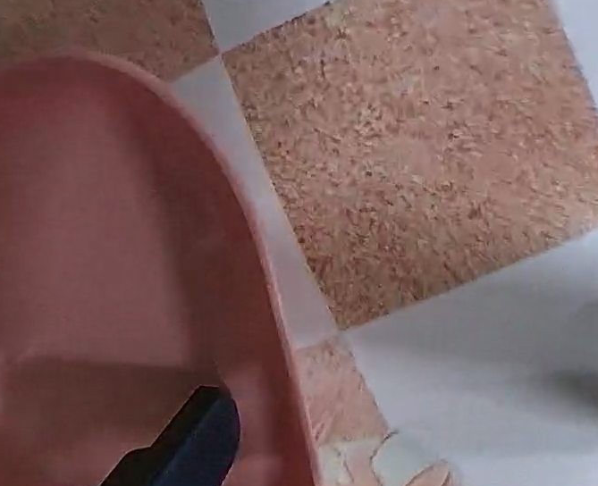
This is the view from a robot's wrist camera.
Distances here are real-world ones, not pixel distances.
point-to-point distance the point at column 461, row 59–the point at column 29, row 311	12.6 centimetres
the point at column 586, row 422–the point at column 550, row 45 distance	8.7 centimetres
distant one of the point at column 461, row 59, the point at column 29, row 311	The point at column 29, row 311
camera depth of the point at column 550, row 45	10.0 centimetres
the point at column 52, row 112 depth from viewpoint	12.4 centimetres
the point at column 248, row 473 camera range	12.9 centimetres
